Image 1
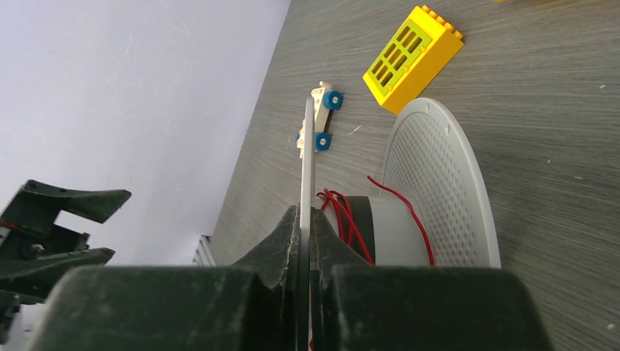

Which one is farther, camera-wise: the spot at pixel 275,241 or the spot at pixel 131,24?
The spot at pixel 131,24
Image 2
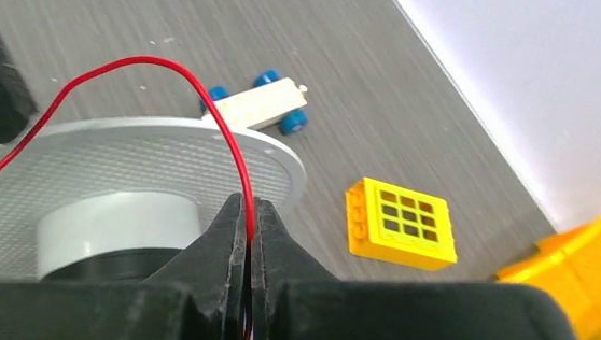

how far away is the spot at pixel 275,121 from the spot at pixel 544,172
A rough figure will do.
376 millimetres
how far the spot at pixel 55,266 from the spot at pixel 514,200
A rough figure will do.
532 millimetres
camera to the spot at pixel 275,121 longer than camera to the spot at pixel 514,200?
No
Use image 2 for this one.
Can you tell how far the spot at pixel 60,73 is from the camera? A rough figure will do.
367 millimetres
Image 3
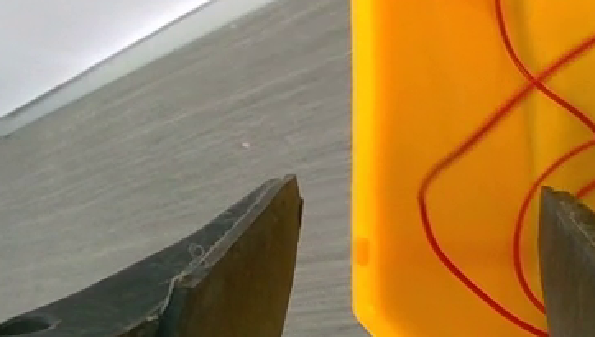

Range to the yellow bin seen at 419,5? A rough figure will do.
216 millimetres
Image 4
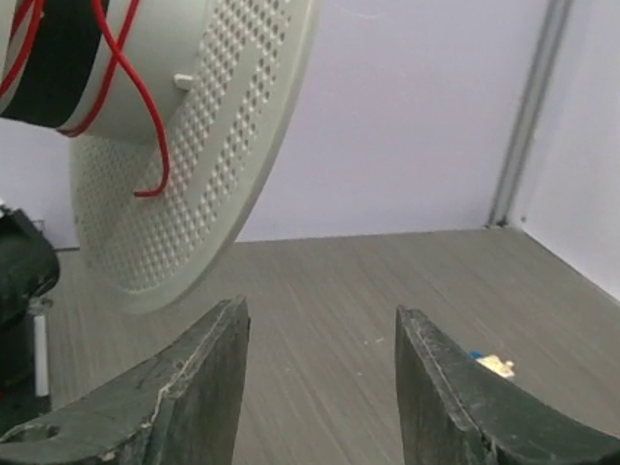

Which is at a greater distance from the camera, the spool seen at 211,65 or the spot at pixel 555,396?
The spot at pixel 555,396
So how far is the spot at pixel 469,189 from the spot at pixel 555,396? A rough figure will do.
486 millimetres
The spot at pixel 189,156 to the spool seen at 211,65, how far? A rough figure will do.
27 millimetres
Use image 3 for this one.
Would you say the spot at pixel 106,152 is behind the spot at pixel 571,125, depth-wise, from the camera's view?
Yes
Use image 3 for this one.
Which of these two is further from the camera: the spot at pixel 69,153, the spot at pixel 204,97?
The spot at pixel 69,153
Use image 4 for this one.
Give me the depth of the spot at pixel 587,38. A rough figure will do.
918 millimetres
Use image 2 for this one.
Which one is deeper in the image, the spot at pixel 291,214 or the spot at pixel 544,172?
The spot at pixel 544,172
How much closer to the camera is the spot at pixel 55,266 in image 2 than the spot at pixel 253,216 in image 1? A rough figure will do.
444 millimetres
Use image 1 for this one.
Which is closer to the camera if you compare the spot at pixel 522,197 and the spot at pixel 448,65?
The spot at pixel 522,197
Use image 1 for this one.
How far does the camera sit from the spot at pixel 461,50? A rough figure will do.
315 millimetres
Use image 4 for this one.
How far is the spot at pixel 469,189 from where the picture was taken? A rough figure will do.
1061 millimetres
